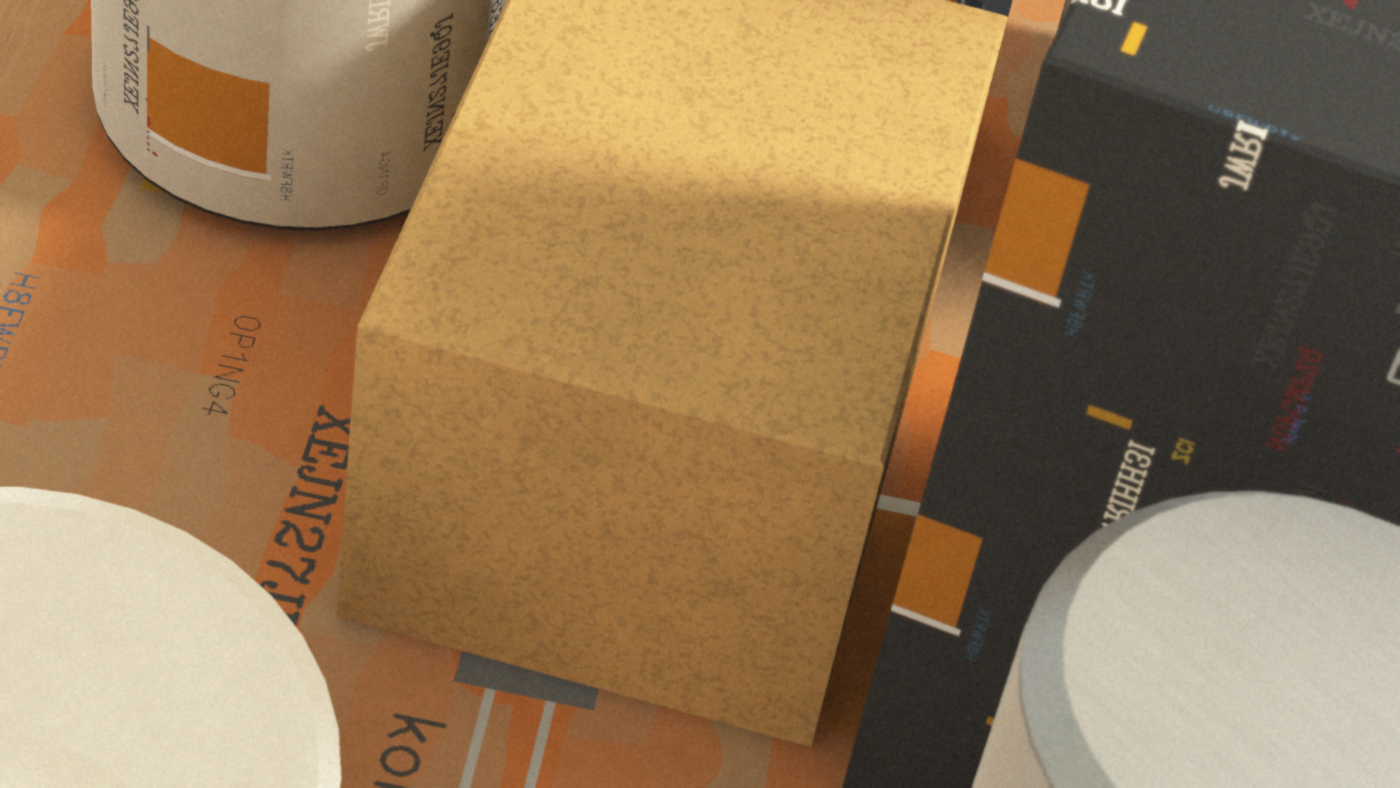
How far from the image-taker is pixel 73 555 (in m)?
0.467

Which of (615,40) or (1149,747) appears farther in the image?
(615,40)

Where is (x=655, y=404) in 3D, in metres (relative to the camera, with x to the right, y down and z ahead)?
(-0.006, 0.001, 0.446)

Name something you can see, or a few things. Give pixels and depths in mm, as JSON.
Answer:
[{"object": "box", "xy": [660, 341], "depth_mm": 454}]

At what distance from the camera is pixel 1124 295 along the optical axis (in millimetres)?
397

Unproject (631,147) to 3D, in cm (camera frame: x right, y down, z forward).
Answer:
(-1.0, -3.8, 48.1)

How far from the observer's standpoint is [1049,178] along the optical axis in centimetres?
38.8

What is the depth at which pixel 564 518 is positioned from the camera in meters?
0.467

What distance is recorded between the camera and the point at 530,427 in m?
0.455

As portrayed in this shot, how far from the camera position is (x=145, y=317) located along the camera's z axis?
0.536 meters

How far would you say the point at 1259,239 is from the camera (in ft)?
1.256

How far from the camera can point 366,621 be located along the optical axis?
0.496m

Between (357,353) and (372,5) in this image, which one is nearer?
(357,353)

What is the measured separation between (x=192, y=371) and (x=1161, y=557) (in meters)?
0.217

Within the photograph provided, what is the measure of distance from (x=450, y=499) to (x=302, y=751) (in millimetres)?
47

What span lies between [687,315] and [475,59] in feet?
0.338

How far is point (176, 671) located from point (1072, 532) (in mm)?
136

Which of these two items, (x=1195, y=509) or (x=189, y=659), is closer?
(x=1195, y=509)
